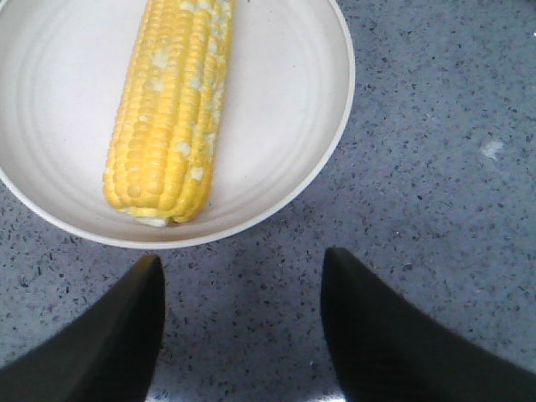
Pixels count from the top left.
In photo terms, if a rope tied to the yellow corn cob is pulled leftwards, does the yellow corn cob move away from the centre or toward the centre?
Away from the centre.
With columns numbered from the right edge, is the column shift that would bring the yellow corn cob to the centre positive or negative?
Negative.
